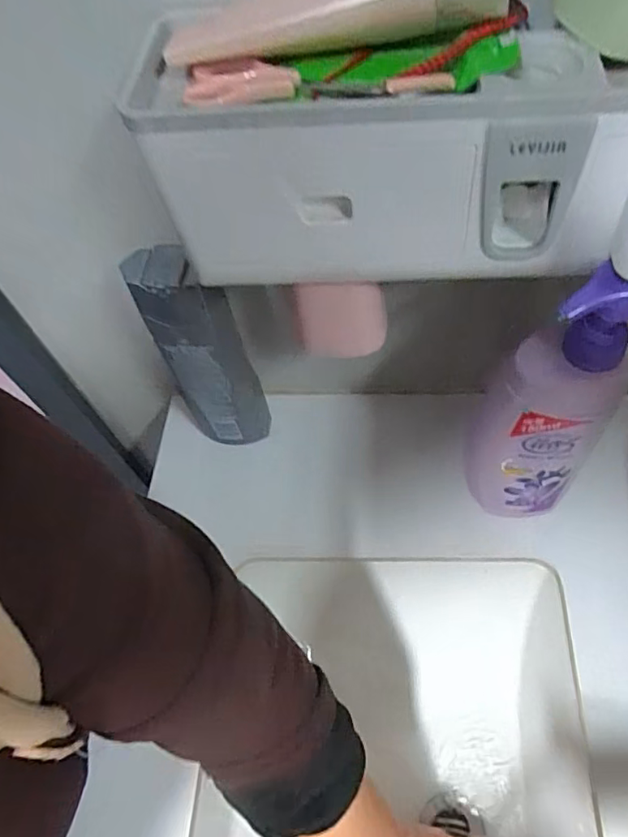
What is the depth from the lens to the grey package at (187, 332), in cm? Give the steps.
Opposite edges: (155, 247), (250, 444)
True size across the view ≈ 18.3 cm
Size in pixels = sqrt((250 - 155)^2 + (444 - 247)^2) = 219 px
Focal length ≈ 550 px
Distance = focal length * true size / size in pixels = 550 * 18.3 / 219 = 46.0 cm
